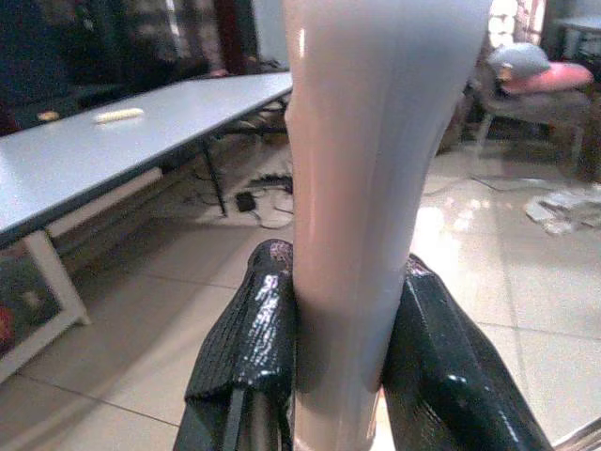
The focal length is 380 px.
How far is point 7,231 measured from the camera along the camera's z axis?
473 millimetres

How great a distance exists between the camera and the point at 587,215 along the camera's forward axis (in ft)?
4.404

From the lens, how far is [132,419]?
0.921 metres

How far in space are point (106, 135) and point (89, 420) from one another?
688mm

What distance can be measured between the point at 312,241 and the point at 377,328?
0.022 m

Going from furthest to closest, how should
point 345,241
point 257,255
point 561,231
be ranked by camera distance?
point 561,231 > point 257,255 > point 345,241

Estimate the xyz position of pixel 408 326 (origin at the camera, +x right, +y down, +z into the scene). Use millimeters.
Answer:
(20, 19, 72)

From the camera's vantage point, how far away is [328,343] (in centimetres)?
7.2

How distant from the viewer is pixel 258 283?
0.074 metres

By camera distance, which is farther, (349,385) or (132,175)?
(132,175)

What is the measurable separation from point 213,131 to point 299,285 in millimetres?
806

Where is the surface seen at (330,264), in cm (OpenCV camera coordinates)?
(0.4, 0.6, 6.2)

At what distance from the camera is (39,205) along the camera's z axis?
1.720 ft

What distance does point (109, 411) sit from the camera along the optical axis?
951 mm

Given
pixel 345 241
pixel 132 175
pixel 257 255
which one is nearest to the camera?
pixel 345 241

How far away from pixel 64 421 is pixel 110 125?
0.740 m

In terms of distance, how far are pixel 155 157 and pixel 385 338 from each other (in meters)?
0.682

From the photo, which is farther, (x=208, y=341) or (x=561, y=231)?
(x=561, y=231)

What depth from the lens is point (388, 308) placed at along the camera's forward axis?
0.228 feet

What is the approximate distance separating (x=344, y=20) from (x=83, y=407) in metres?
1.180

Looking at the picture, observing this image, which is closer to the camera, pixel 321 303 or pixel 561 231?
pixel 321 303

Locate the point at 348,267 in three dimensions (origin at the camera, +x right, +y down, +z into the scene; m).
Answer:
(0.007, 0.007, 0.062)

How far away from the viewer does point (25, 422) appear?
95.5cm
